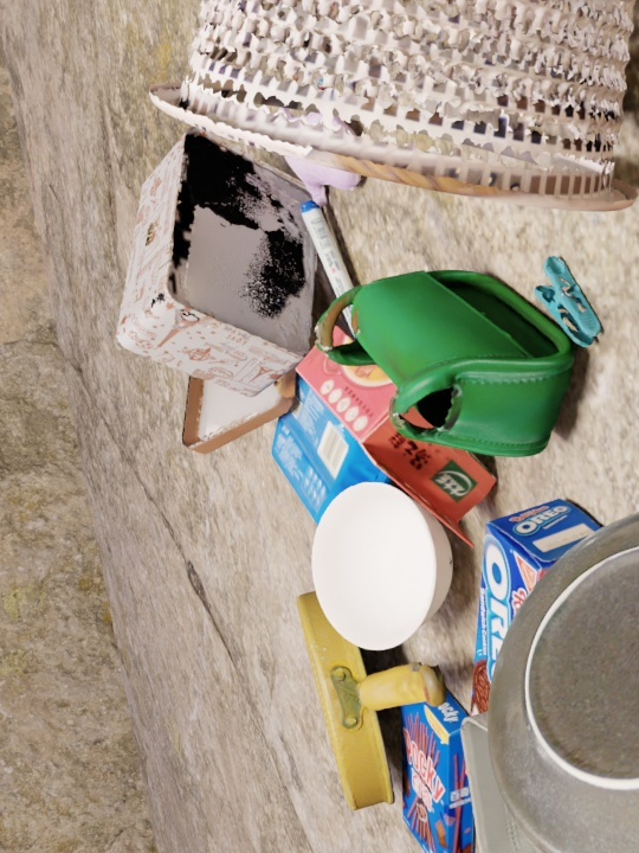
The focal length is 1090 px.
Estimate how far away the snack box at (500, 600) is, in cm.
65.8
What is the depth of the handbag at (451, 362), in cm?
62.0
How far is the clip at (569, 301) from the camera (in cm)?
59.1
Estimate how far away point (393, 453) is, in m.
0.686
